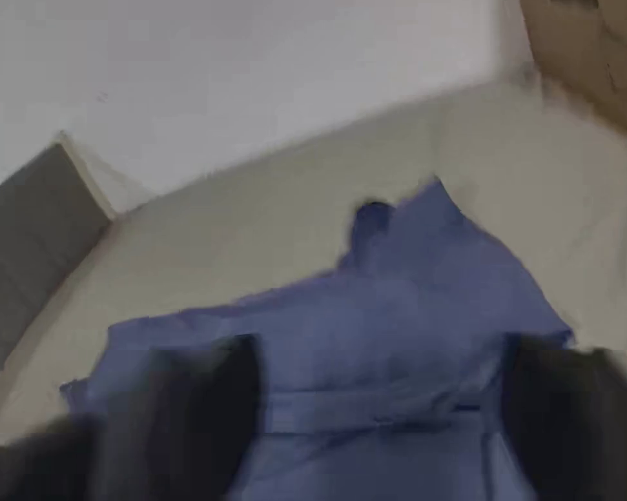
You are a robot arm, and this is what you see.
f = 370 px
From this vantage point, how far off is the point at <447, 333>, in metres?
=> 0.347 m
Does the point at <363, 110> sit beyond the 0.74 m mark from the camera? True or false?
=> true
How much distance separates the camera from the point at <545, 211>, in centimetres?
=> 39.5 cm
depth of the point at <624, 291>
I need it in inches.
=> 10.6 in
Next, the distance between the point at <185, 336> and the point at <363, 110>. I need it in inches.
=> 29.1 in
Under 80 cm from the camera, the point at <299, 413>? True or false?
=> true
